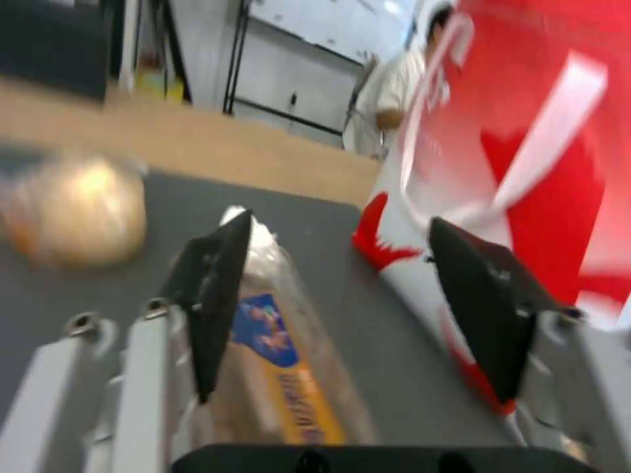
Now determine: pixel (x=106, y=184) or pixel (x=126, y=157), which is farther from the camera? pixel (x=126, y=157)
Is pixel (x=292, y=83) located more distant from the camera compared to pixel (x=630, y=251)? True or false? true
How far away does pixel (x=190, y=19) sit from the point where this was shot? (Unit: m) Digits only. 2.661
